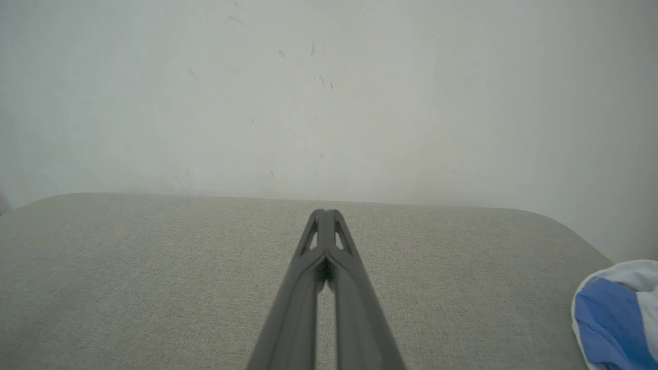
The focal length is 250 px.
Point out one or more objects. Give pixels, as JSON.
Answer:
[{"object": "garment", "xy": [614, 319]}]

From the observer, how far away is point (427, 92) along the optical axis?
19.82 inches

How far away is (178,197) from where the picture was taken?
1.674ft

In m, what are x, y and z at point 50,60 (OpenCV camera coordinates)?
(-0.666, -0.300, 0.576)

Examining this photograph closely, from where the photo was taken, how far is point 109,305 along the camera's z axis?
252 millimetres

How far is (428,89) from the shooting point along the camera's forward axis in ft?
1.64

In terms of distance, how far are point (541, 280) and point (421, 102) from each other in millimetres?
365

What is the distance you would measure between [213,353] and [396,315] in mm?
165

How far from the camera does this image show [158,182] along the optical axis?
69.4 centimetres

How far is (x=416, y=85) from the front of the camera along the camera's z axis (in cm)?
50.1

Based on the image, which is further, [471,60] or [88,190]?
[88,190]

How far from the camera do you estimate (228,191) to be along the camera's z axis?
0.67 meters

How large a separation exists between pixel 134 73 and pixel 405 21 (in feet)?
1.94

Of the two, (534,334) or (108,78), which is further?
(108,78)

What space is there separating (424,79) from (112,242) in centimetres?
58.7

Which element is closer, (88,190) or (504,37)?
(504,37)

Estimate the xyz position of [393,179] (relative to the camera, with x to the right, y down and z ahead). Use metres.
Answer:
(0.157, -0.010, 0.597)

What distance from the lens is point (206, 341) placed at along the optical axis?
22.0cm
